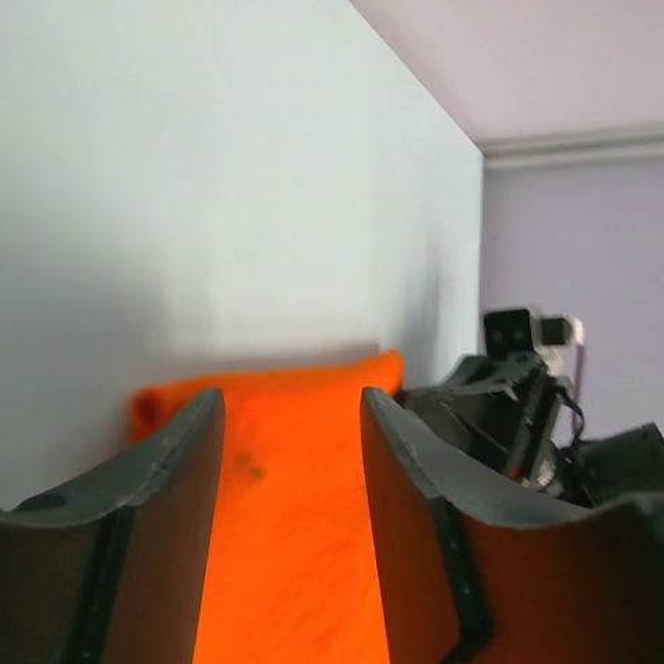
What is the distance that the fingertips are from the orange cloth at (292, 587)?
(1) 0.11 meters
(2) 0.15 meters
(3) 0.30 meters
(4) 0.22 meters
1
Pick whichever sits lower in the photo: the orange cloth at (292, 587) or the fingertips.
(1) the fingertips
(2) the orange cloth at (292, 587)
2
